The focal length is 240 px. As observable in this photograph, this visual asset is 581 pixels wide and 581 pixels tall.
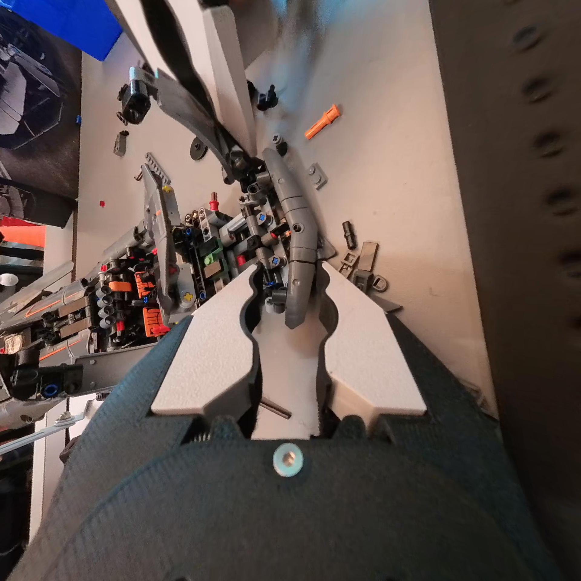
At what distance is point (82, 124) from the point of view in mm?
410

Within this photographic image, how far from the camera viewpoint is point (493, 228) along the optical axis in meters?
0.098

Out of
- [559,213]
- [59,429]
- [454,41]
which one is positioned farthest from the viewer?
[59,429]

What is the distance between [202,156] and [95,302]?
154 millimetres

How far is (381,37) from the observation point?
0.141 m

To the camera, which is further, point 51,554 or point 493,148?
point 493,148

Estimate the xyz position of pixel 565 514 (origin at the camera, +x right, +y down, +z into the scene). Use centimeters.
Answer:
(9.1, 7.4, 8.1)

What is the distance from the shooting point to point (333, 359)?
0.247 ft

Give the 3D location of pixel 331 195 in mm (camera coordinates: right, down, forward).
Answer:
(26, -60, 153)

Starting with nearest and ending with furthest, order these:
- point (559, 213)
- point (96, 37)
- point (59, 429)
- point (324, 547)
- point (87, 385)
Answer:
point (324, 547)
point (559, 213)
point (87, 385)
point (59, 429)
point (96, 37)

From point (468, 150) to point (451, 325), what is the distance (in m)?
0.078

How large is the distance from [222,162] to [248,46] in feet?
0.197

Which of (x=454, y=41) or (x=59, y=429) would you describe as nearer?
(x=454, y=41)

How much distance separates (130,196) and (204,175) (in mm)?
141

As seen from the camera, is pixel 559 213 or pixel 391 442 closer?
pixel 391 442

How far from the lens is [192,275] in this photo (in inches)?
6.41

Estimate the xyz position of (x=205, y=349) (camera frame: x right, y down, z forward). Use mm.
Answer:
(-27, 19, 79)

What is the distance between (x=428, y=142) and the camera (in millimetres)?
125

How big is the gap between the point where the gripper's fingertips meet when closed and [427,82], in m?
0.120

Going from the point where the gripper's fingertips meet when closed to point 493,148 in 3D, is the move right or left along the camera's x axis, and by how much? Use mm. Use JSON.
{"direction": "right", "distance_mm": 81}

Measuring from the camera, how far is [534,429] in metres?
0.088

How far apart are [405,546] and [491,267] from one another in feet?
0.330

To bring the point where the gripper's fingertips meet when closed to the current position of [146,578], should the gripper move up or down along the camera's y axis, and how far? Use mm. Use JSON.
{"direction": "down", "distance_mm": 58}

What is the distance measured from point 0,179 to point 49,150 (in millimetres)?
83

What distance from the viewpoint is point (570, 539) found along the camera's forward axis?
80mm

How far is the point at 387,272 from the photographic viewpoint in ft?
0.433

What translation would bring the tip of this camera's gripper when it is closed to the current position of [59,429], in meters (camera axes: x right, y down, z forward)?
(-0.279, 0.183, 0.142)
